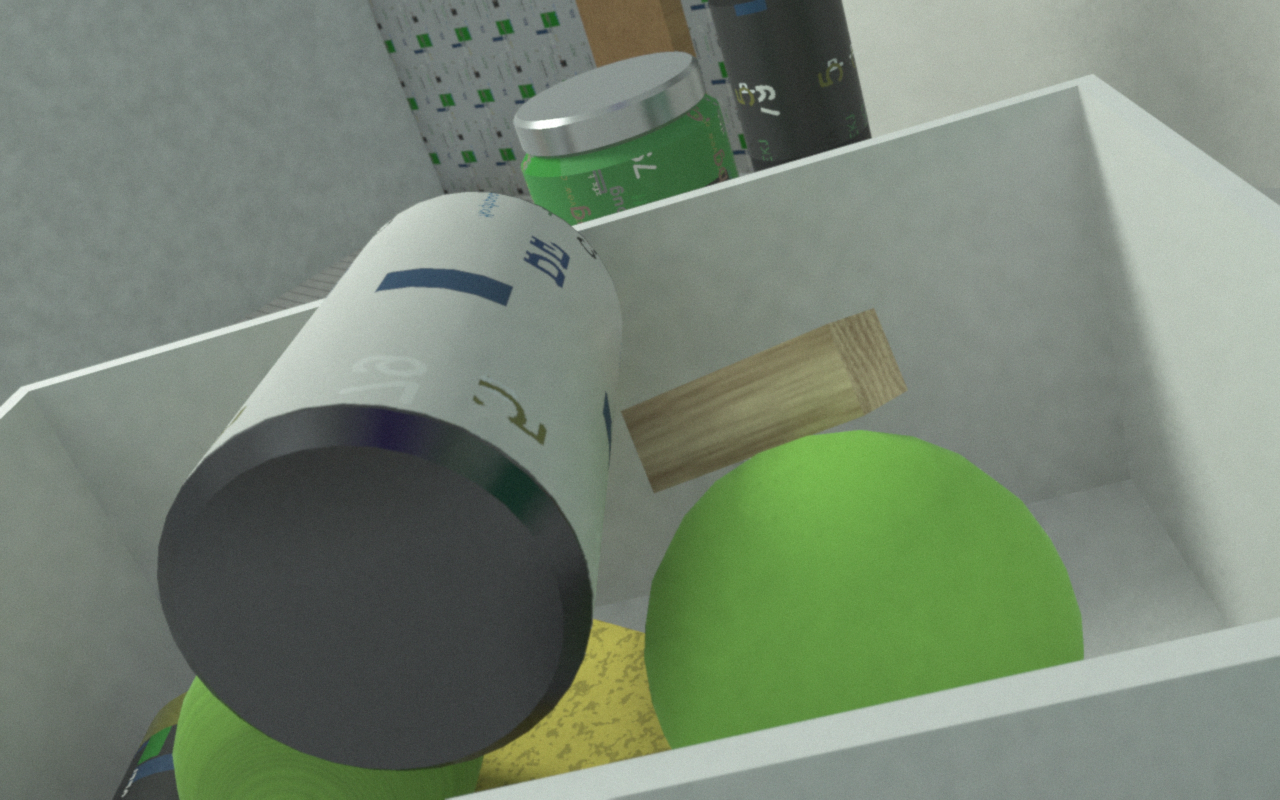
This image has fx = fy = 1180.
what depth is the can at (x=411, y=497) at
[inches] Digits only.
6.6
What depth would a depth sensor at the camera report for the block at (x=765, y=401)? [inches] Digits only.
8.7
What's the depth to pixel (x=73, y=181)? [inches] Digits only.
138.1
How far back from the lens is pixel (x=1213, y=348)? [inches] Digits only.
9.4
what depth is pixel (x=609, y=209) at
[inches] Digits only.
17.4
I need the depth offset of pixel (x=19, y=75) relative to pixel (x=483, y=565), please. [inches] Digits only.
126.0
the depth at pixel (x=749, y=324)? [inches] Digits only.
12.5
